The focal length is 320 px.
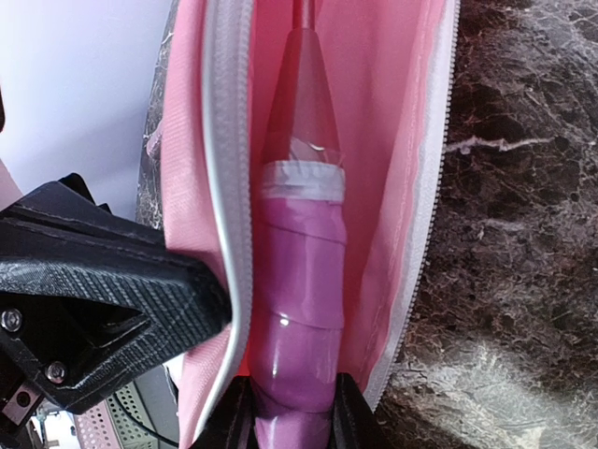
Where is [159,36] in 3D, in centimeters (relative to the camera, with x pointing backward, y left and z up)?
(-48.0, 23.8, 34.1)

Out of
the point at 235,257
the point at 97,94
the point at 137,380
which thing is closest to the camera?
the point at 235,257

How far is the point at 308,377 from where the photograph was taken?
2.84 inches

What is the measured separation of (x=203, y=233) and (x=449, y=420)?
0.145 meters

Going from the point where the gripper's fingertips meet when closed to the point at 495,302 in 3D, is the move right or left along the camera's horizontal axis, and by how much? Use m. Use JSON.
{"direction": "right", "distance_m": 0.084}

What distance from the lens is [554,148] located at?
9.0cm

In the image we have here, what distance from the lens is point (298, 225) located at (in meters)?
0.072

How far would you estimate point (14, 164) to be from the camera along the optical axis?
39.3cm

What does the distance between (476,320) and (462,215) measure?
45 mm

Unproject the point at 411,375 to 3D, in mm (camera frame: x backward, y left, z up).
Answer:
(-139, -60, -74)

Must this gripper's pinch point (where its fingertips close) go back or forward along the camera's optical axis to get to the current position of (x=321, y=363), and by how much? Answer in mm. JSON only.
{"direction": "back", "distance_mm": 21}

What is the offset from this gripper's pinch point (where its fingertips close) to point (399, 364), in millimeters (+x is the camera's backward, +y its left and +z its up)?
(-51, -55, -18)

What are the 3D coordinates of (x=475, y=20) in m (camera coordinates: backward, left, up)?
(-0.108, -0.084, 0.093)

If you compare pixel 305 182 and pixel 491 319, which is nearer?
pixel 305 182

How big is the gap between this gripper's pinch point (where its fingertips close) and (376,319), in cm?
6.7

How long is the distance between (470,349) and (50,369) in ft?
0.520

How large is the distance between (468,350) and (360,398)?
7.4cm

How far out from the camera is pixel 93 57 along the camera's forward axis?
1.395 ft

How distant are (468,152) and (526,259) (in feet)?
0.165

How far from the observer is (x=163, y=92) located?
0.413m

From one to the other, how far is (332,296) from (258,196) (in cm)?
3.0

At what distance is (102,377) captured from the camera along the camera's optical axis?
7.0 cm

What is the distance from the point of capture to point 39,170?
0.427 m

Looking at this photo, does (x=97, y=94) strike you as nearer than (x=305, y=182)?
No

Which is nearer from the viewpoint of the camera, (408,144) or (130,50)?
(408,144)

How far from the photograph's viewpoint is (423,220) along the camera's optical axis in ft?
0.435

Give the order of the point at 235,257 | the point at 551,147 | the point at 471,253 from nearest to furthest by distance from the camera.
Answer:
the point at 235,257, the point at 551,147, the point at 471,253
